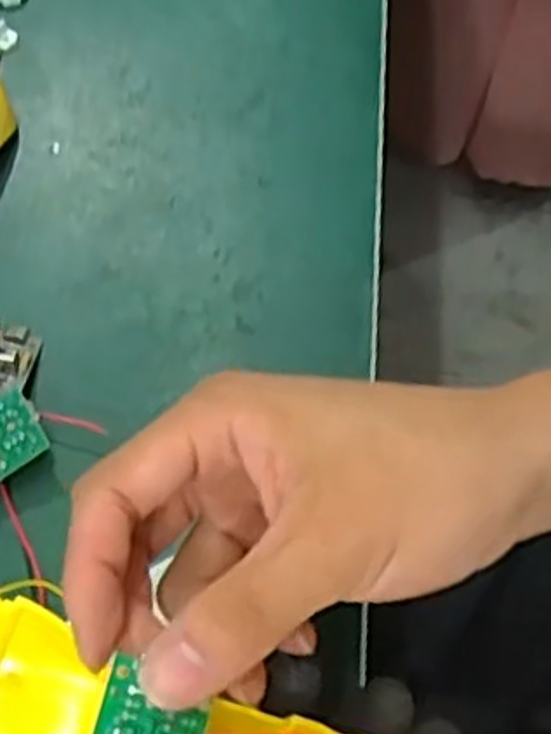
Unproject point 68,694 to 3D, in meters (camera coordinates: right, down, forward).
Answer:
(-0.051, 0.081, 0.255)

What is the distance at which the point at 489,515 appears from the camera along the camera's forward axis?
26.5cm

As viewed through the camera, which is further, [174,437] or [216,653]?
[174,437]

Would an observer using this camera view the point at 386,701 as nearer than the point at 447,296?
Yes

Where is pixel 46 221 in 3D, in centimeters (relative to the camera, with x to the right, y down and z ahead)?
(-9.1, -5.8, 40.5)

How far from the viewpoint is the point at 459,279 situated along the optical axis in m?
1.224

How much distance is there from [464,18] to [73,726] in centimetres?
87.5

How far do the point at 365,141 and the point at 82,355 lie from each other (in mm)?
146

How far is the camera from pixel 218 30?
445 millimetres

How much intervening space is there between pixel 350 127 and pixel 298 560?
23.0 cm

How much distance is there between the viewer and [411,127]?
3.709 feet

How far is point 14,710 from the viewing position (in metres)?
0.250

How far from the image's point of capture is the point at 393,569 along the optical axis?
25.4cm

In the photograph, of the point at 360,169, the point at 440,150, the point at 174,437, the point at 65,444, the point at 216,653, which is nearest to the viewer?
the point at 216,653

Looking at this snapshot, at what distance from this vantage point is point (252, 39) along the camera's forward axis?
442 mm

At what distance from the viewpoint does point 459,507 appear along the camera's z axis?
25.9 cm

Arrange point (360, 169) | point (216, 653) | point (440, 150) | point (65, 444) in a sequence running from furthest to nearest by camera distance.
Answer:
point (440, 150), point (360, 169), point (65, 444), point (216, 653)

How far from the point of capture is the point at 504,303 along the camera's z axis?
122.1 cm

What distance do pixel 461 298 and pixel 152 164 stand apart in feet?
2.772

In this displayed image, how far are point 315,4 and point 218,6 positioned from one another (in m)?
0.042

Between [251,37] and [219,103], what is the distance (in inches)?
1.51

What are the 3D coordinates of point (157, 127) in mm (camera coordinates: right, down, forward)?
(-49, -99, 424)

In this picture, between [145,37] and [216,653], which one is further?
[145,37]
